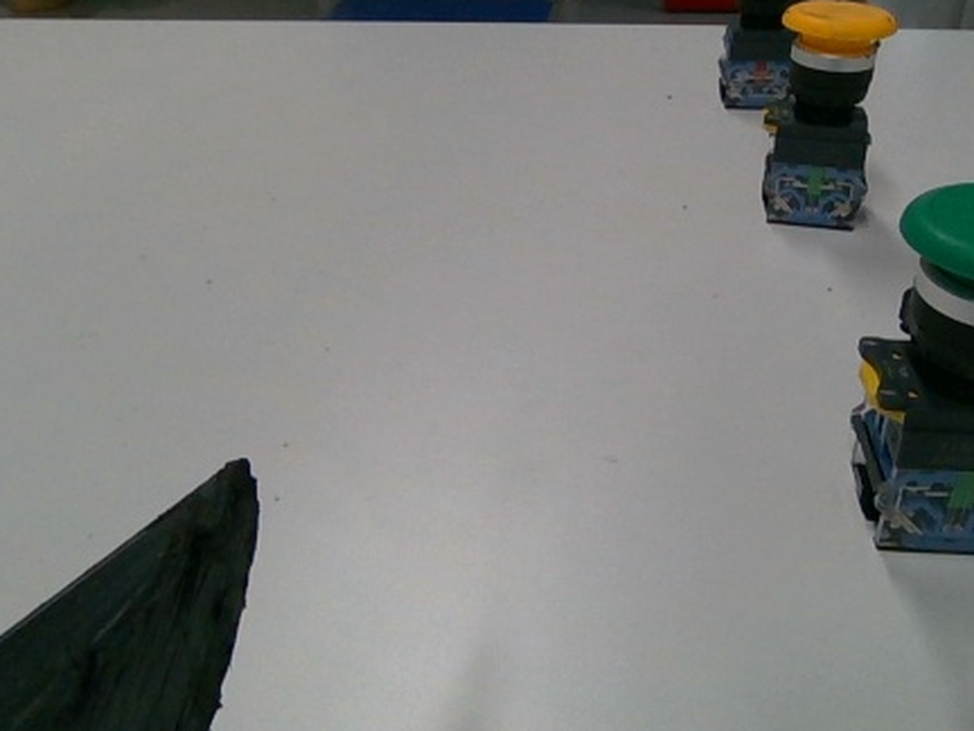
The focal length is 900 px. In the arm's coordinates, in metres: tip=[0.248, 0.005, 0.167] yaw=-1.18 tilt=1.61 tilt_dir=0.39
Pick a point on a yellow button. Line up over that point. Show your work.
Yellow button: pixel (830, 113)
Spot straight below the gripper: below the image
Offset right in the image ≈ 0.092 m
Offset up in the image ≈ 0.233 m
Image right, in the arm's axes = (cos(yaw), sin(yaw)) = (cos(-1.18), sin(-1.18)) = (0.381, -0.925)
Image up, in the arm's axes = (-sin(yaw), cos(yaw)) = (0.925, 0.381)
Move = offset right × image right + offset up × image up = 0.092 × (0.381, -0.925) + 0.233 × (0.925, 0.381) = (0.251, 0.004) m
Goal = tip + move = (0.248, 0.005) + (0.251, 0.004) = (0.499, 0.009) m
Distance to move = √(0.251² + 0.004²) = 0.251 m
Lined up to begin with (within 0.02 m)? 0.251 ≥ 0.02, so no
